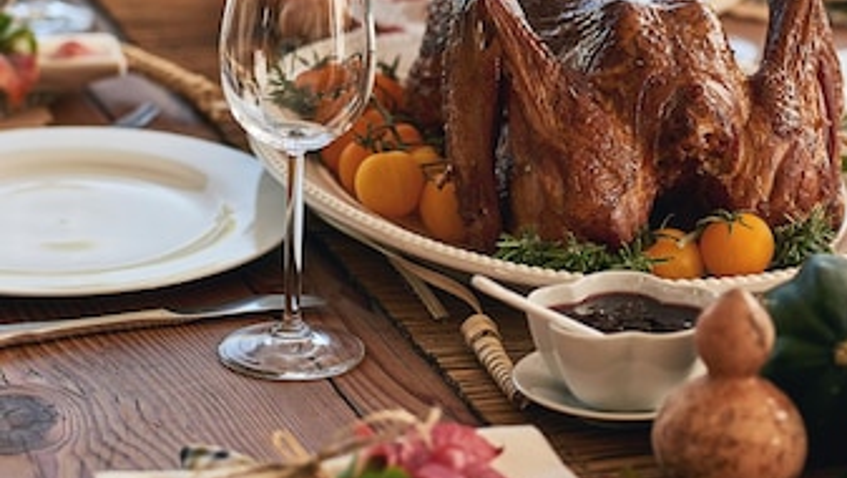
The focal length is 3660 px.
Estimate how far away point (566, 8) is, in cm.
191.8
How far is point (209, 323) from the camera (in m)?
1.859
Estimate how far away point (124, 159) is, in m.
2.079
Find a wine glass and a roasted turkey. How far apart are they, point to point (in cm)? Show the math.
Wine glass: at (295, 116), depth ≈ 174.8 cm
Roasted turkey: at (617, 84), depth ≈ 183.9 cm
Offset in the image plane ≈ 15.7 cm
Depth offset = 183.9 − 174.8 = 9.1 cm
Straight-line distance = √(offset in the image plane² + depth offset²) = √(15.7² + 9.1²) = 18.1 cm
